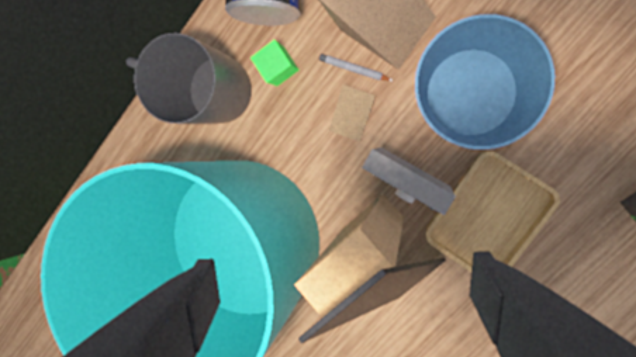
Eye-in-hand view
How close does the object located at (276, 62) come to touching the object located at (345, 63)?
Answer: About 0.028 meters.
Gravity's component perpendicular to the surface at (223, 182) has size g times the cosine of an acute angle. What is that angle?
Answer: About 88 deg.
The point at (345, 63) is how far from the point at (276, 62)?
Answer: About 0.082 meters.
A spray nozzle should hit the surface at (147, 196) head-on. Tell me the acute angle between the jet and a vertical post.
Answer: About 87 deg.
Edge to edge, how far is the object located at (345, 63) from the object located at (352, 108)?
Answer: About 0.019 meters.
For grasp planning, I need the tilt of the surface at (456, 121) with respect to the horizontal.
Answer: About 1 deg.
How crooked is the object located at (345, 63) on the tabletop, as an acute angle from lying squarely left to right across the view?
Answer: About 19 deg.
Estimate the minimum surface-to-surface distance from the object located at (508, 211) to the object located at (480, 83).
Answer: About 0.015 meters.
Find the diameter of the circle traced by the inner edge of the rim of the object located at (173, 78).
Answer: About 0.093 meters.
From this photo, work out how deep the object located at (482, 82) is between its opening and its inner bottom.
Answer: About 0.084 meters.
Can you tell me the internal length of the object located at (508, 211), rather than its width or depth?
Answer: About 0.118 meters.
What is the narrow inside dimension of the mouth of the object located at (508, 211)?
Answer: About 0.089 meters.
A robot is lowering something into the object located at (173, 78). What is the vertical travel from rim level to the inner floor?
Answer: About 0.099 meters.
